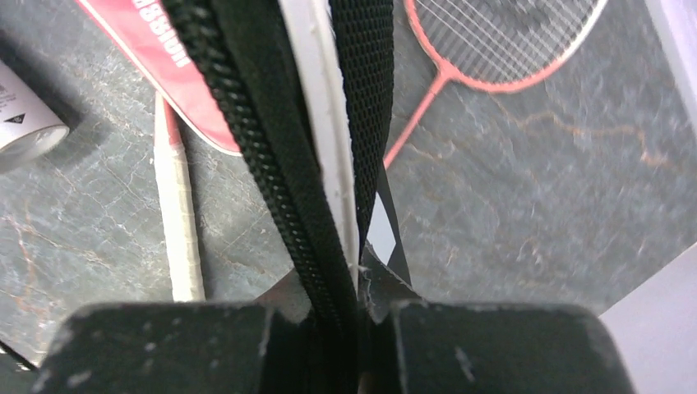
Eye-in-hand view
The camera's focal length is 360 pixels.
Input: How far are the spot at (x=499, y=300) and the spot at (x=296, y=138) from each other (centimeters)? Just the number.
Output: 42.0
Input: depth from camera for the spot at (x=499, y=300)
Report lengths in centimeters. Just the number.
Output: 41.4
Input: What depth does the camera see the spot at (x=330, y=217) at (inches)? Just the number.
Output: 2.8
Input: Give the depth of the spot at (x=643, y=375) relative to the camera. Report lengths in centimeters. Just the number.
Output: 39.9
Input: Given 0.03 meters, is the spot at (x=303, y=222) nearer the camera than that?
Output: No.
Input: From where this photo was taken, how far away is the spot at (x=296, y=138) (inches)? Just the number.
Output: 2.4
